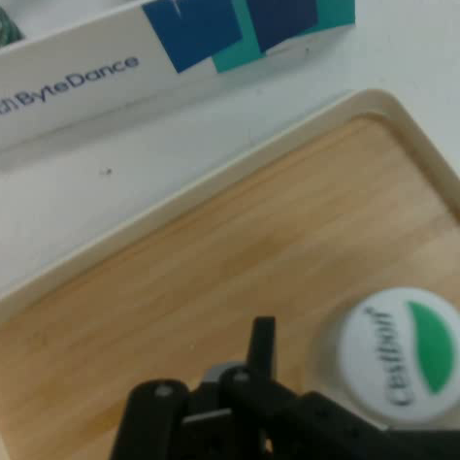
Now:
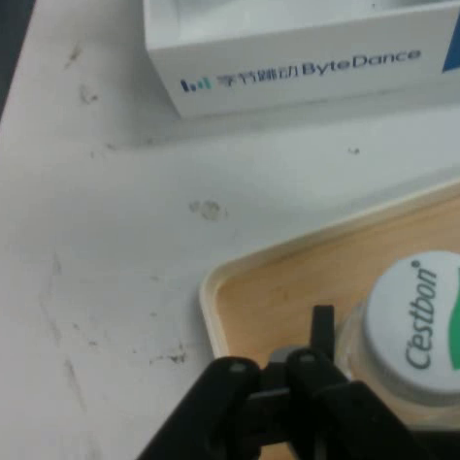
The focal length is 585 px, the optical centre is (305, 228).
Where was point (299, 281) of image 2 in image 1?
[57, 321]
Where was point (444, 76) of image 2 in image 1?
[184, 76]
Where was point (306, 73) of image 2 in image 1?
[25, 103]
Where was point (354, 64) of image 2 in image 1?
[72, 84]
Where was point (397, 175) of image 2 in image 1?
[151, 188]
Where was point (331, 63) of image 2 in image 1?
[46, 88]
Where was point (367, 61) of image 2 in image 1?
[84, 78]
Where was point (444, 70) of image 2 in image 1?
[180, 71]
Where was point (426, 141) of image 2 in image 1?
[178, 147]
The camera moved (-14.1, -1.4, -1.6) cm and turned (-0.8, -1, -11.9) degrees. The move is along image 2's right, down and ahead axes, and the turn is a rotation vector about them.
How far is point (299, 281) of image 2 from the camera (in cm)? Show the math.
In image 1: (57, 321)
Lens distortion: small
Without the rotation = (57, 321) rotated by (0.8, 1, 11.9) degrees = (56, 260)
Disparity in x = 56 − 299 = -243 px
Pixels from centre = 56 − 305 = -249 px
Depth = (focal length × move right − pixels from centre × move ahead) ÷ disparity = (585 × (-14.1) − (-249) × (-1.6)) ÷ (-243) = (-8248.5 − 398.4) ÷ (-243) = -8646.9 ÷ (-243) = 35.6 cm
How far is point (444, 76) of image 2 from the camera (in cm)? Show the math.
In image 1: (184, 76)
Lens distortion: small
Without the rotation = (184, 76) rotated by (0.8, 1, 11.9) degrees = (229, 47)
Disparity in x = 229 − 444 = -215 px
Pixels from centre = 229 − 305 = -76 px
Depth = (focal length × move right − pixels from centre × move ahead) ÷ disparity = (585 × (-14.1) − (-76) × (-1.6)) ÷ (-215) = (-8248.5 − 121.6) ÷ (-215) = -8370.1 ÷ (-215) = 38.9 cm
